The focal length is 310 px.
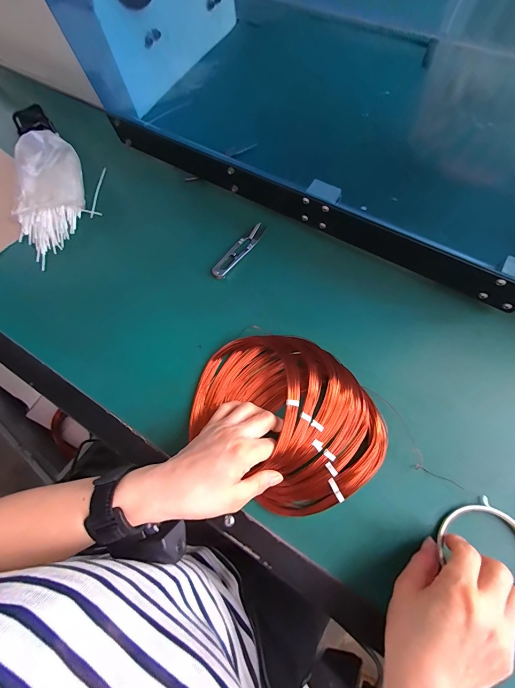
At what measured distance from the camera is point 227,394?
34.9 centimetres

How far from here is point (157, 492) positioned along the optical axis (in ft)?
0.835

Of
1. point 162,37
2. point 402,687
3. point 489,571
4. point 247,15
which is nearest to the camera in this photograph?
point 402,687

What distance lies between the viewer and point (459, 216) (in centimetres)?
43.3

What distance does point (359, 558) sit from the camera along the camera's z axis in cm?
30.1

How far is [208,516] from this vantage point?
0.858 feet

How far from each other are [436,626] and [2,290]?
61.4 cm

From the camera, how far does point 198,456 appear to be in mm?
273

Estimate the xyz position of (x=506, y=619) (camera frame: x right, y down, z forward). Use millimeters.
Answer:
(182, 201, 225)

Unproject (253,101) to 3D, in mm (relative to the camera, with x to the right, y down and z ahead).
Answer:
(-7, -423, 540)

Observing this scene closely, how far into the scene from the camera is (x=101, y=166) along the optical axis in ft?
1.640

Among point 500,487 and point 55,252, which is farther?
point 55,252

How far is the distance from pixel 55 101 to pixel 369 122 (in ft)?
1.750

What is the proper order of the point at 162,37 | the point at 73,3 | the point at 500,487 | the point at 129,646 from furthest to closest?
the point at 162,37
the point at 73,3
the point at 500,487
the point at 129,646

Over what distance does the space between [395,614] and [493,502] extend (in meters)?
0.148

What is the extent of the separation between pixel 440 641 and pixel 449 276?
1.170ft

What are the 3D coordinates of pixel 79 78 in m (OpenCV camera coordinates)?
(-0.297, -0.443, 0.516)

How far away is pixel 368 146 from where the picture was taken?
1.644 ft

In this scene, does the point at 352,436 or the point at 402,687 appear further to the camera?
the point at 352,436

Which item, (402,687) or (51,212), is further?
(51,212)

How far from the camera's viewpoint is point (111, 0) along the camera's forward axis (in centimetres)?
41.8

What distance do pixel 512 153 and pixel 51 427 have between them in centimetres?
120.7

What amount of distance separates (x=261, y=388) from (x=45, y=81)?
647mm
